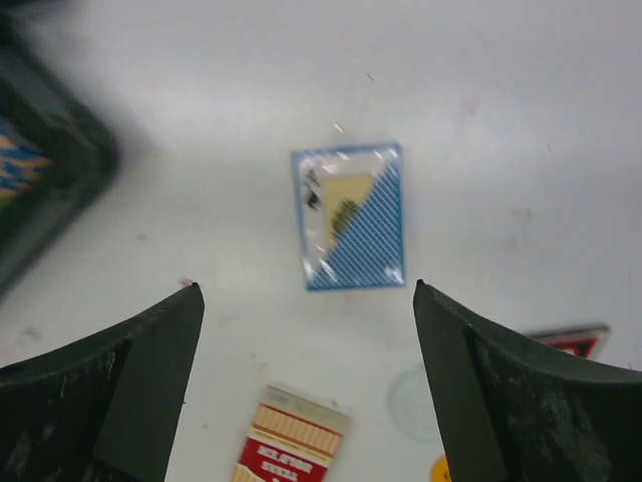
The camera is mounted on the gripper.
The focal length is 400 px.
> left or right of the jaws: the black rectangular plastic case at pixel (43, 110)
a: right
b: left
b
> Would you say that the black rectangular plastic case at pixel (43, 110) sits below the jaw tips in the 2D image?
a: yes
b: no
b
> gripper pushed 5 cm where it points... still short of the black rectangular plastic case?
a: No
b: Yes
b
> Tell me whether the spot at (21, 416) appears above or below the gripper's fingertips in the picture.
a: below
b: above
a
